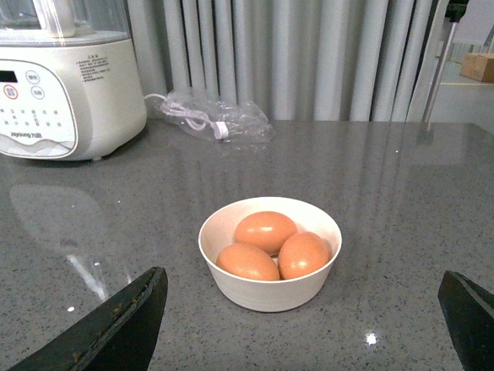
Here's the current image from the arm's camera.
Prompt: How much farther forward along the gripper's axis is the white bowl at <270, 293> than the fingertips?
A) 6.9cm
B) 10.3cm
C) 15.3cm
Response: B)

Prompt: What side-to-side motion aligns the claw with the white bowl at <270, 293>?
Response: 0.8cm to the left

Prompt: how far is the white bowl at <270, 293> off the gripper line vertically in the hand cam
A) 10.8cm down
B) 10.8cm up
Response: A)

